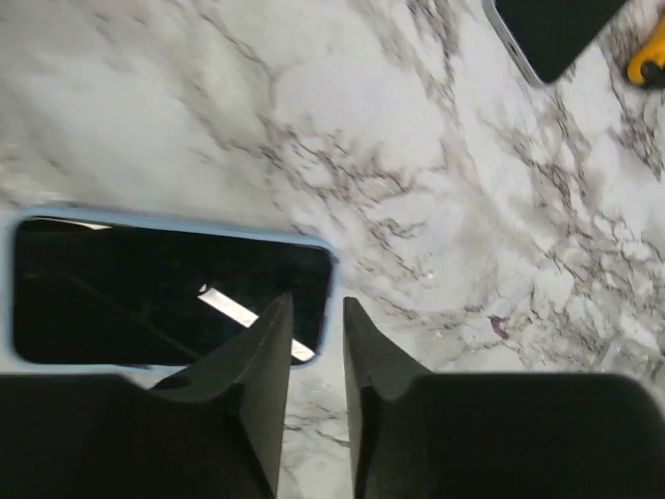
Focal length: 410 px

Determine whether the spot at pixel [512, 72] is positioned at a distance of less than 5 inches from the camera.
no
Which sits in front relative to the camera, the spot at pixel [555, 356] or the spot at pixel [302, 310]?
the spot at pixel [302, 310]
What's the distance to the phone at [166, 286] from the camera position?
The depth is 7.8 inches.
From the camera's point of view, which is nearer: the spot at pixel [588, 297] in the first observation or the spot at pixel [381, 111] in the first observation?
The spot at pixel [381, 111] in the first observation, by the look of it.
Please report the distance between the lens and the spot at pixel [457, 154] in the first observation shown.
Roughly 9.5 inches from the viewpoint.
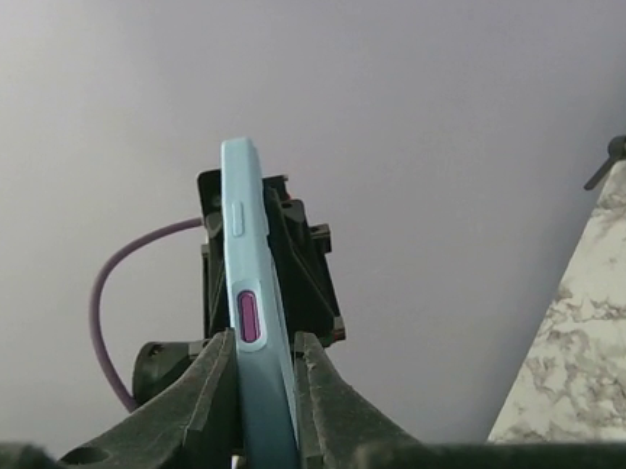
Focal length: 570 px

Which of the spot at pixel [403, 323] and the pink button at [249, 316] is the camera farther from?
The spot at pixel [403, 323] lies farther out.
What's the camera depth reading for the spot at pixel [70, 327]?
Depth: 28.0 inches.
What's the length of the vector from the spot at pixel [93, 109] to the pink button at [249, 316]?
My estimate is 25.5 inches.
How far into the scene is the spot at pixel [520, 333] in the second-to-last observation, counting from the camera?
Approximately 11.7 inches.
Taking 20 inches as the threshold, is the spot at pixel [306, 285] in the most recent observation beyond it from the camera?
no
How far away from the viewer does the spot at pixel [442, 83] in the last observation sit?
Roughly 29.4 inches.
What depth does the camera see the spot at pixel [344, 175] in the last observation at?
The spot at pixel [344, 175] in the last observation sits about 29.0 inches away.
